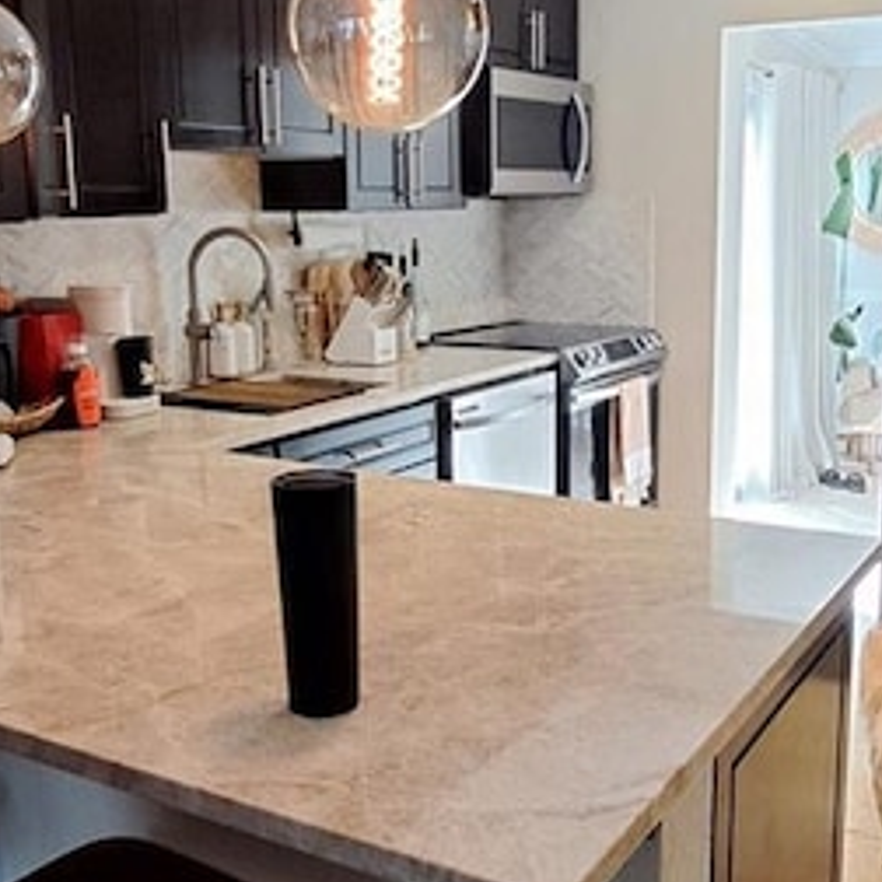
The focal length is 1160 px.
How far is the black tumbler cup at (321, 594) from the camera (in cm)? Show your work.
Edges: (313, 469), (321, 721)
Real size: about 26.1 cm
Apparent size = sqrt((321 - 313)^2 + (721 - 469)^2) = 252 px
Depth = focal length * real size / apparent size = 1160 * 26.1 / 252 = 120.1 cm
